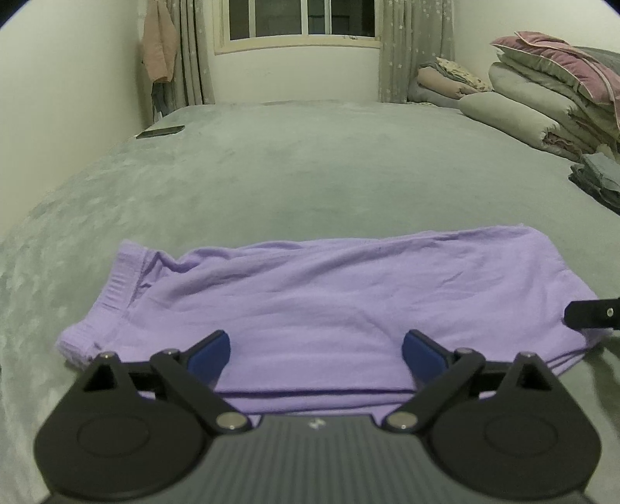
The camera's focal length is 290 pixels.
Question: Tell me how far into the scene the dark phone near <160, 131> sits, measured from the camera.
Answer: 79.7 centimetres

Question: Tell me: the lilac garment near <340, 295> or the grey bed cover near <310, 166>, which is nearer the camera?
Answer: the lilac garment

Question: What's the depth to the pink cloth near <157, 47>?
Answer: 136.1 centimetres

